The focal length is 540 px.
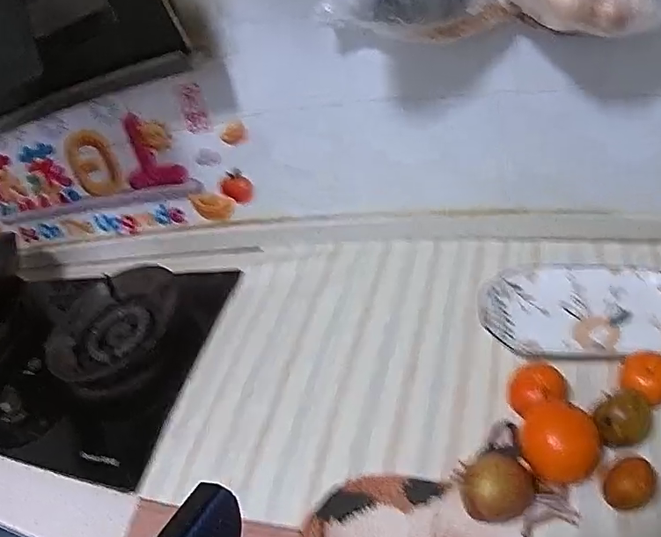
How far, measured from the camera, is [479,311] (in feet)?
2.305

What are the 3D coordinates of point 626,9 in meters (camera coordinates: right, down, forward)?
(0.287, -0.283, 0.458)

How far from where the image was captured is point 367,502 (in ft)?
1.730

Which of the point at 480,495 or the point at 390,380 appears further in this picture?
the point at 390,380

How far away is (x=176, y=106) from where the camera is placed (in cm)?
82.7

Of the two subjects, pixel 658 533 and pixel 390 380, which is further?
pixel 390 380

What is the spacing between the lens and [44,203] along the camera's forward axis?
41.69 inches

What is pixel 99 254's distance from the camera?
1079mm

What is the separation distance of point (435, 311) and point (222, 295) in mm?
353

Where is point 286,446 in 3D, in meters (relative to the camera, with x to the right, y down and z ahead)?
(-0.057, 0.206, 0.612)

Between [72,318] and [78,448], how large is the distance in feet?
0.834

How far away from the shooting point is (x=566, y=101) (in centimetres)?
64.8

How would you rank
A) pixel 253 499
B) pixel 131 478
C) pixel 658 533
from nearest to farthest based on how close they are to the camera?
pixel 658 533
pixel 253 499
pixel 131 478

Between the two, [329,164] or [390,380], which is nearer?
[390,380]

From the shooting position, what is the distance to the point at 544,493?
47.7 cm

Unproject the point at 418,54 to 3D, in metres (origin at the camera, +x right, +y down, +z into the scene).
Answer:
(0.104, -0.285, 0.670)

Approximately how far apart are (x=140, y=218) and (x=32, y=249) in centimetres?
38.8

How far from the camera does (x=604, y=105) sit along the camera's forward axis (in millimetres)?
631

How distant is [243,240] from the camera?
3.119 ft

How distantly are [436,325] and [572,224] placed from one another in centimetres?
26.8

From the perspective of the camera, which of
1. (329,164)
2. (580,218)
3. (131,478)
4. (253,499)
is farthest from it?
(329,164)

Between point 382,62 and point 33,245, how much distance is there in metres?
0.933

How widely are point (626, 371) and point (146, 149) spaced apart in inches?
32.07
